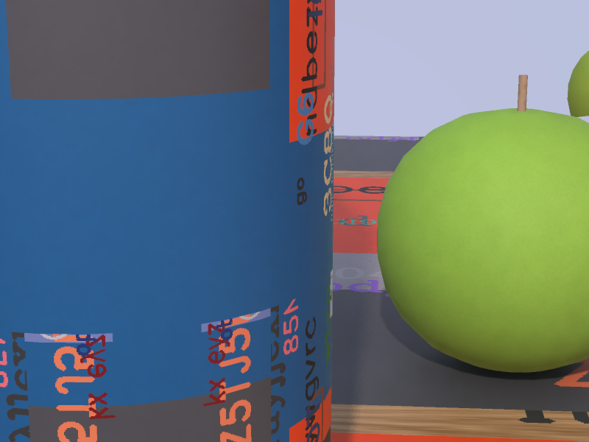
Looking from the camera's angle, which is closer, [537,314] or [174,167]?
[174,167]

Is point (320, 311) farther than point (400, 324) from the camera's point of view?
No

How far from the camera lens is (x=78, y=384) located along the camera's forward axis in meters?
0.164

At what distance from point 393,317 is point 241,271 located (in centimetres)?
22.4

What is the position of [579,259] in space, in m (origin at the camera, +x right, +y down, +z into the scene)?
(0.074, 0.010, 0.299)

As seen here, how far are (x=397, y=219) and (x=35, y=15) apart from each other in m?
0.183

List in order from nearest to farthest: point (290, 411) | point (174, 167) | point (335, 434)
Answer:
point (174, 167) < point (290, 411) < point (335, 434)

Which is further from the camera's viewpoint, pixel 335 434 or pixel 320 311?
pixel 335 434

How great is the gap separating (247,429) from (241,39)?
58 millimetres

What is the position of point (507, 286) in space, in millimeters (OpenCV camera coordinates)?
(56, 17, 301)

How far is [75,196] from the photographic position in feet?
0.516

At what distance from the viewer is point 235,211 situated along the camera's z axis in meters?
0.166

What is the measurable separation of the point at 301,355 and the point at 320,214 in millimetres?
22

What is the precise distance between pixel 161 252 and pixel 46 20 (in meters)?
0.035

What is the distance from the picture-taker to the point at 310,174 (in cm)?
17.8

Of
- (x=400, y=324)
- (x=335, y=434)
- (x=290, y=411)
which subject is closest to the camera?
(x=290, y=411)

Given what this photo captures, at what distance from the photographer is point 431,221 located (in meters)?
0.310

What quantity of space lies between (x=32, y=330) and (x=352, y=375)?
7.20 inches

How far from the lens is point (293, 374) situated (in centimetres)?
18.1

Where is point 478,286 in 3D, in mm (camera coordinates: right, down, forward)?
(48, 17, 304)

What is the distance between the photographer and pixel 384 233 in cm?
32.8

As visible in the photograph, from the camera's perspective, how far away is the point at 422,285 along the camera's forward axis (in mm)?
314

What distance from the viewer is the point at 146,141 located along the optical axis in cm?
15.7
